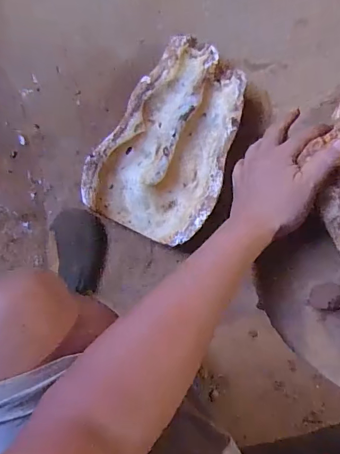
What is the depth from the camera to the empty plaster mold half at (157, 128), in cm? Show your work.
Edge pixels: (214, 47), (100, 215)
Physical span across the view ≈ 36.9 cm
Span in the image = √((214 - 100)² + (215 - 47)²) = 203 px
Focal length ≈ 380 px
Distance = focal length × physical span / span in the image = 380 × 36.9 / 203 = 69.1 cm
